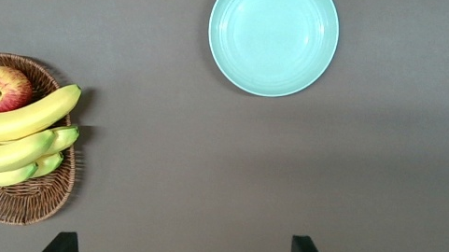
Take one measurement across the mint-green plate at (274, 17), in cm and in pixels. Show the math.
Actual size ~ 19.7 cm
Edges: (209, 30), (338, 30)
Size in the image = 338 - 209 = 129 px
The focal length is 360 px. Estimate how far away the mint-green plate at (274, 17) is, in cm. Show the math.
Depth = focal length * actual size / size in the image = 360 * 19.7 / 129 = 55.0 cm
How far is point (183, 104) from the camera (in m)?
0.593
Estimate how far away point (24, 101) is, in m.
0.543
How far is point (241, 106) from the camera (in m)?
0.592
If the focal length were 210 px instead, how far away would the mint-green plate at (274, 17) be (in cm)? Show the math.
Depth = focal length * actual size / size in the image = 210 * 19.7 / 129 = 32.1 cm
